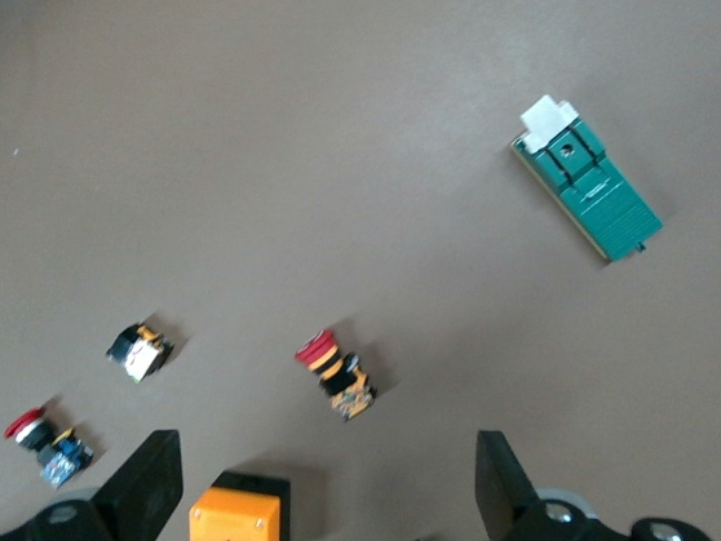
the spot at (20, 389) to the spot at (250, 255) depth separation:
0.070m
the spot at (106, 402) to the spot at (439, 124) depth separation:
0.099m
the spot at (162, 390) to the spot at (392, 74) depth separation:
0.083m
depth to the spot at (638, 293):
0.398m
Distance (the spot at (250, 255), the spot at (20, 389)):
0.300m
